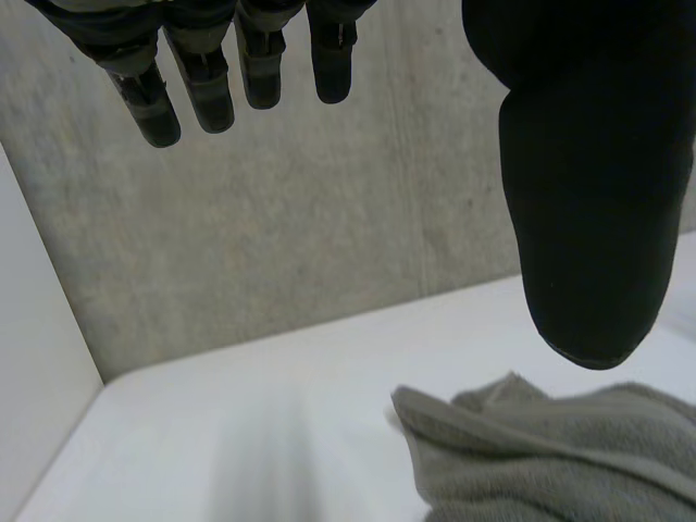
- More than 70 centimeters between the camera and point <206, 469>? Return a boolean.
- false
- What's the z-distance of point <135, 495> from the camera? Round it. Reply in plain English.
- The distance from the camera to point <135, 495> comes out to 44 centimeters.
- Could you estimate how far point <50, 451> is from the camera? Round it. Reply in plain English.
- The range from the camera to point <50, 451> is 52 centimeters.
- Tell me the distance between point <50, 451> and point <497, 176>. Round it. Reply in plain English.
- In the real scene, point <50, 451> and point <497, 176> are separated by 76 centimeters, point to point.
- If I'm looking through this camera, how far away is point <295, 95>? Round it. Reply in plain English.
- The scene depth at point <295, 95> is 63 centimeters.
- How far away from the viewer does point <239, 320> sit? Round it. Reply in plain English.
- In this image, the depth of point <239, 320> is roughly 72 centimeters.
